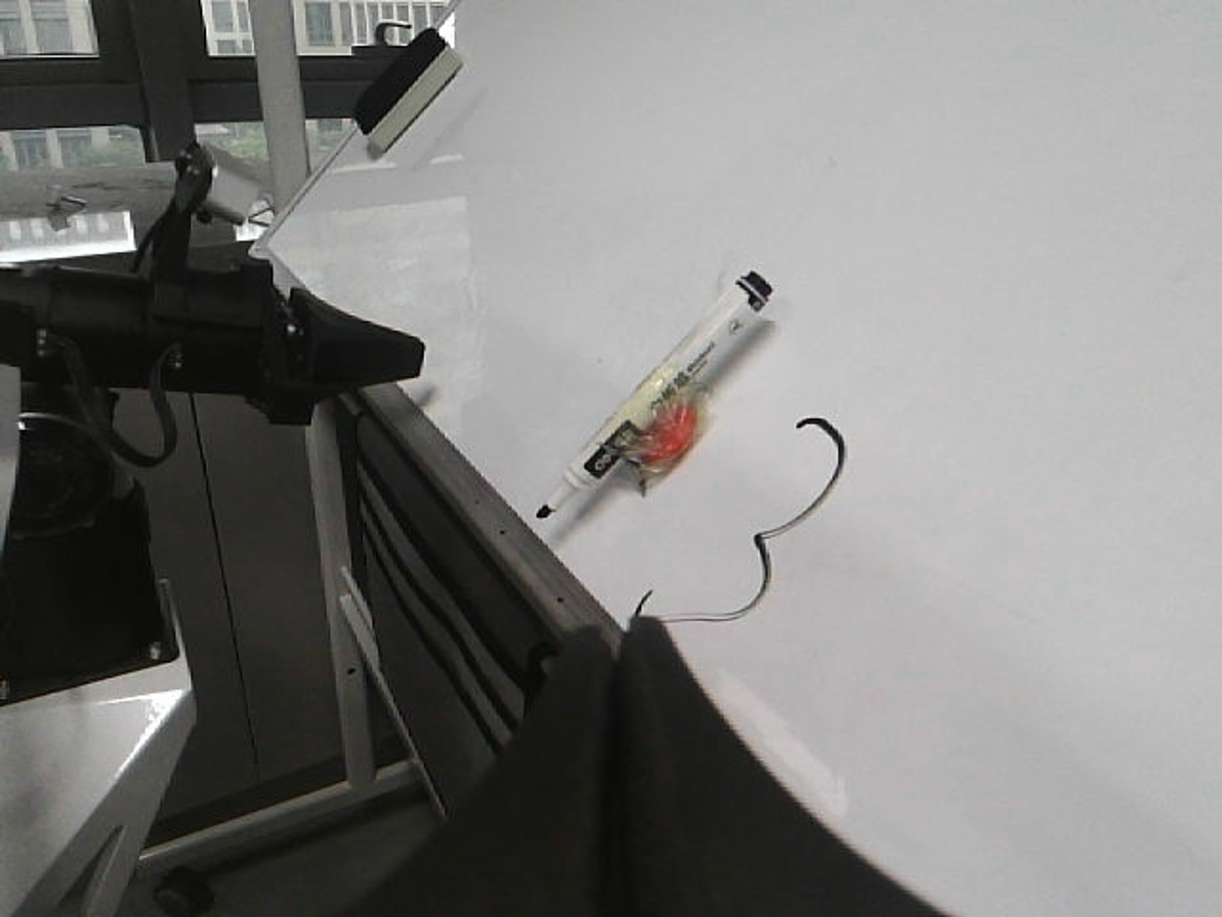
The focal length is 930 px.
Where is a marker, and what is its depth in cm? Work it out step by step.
Position in the image: (739, 304)
Edge pixels: (546, 517), (764, 281)
Apparent size = √((764 - 546)² + (517 - 281)²) = 321 px
Actual size ≈ 13.7 cm
Distance = focal length · actual size / apparent size = 930 · 13.7 / 321 = 39.7 cm
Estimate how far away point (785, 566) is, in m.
0.330
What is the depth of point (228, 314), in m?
0.445
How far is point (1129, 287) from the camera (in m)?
0.296
